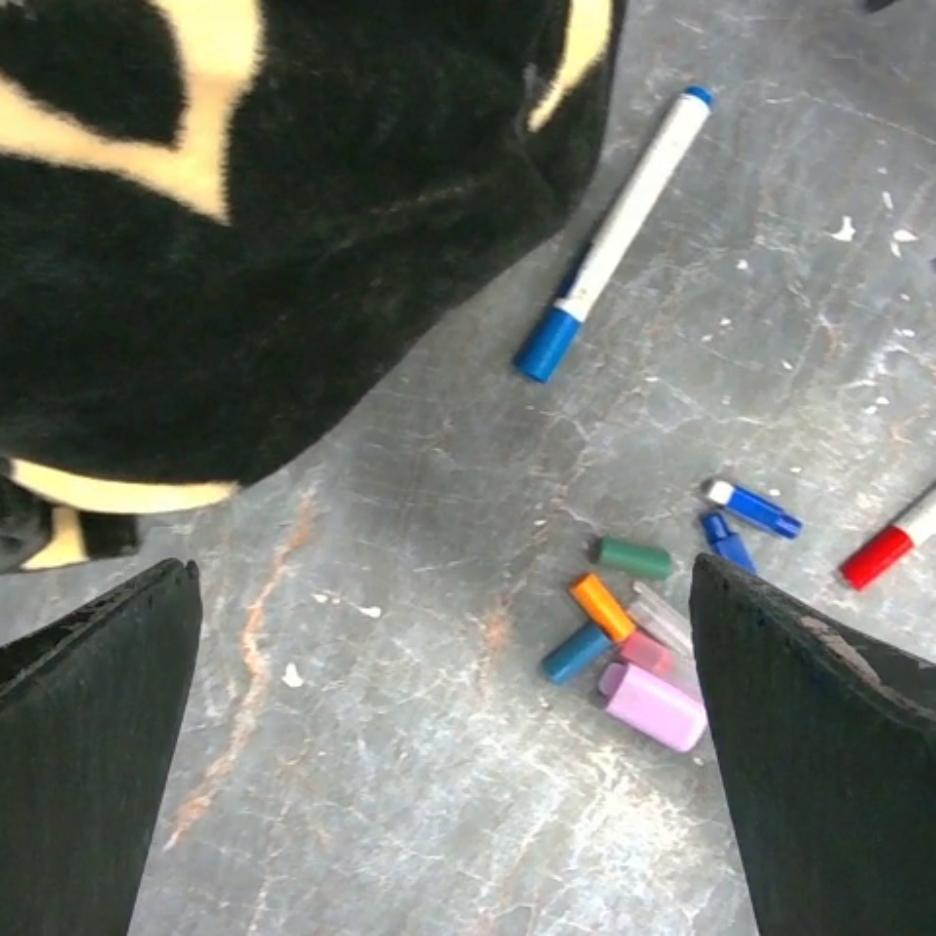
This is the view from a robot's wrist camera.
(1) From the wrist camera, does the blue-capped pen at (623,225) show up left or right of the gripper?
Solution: Right
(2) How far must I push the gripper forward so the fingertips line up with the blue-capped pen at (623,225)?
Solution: 9.1 in
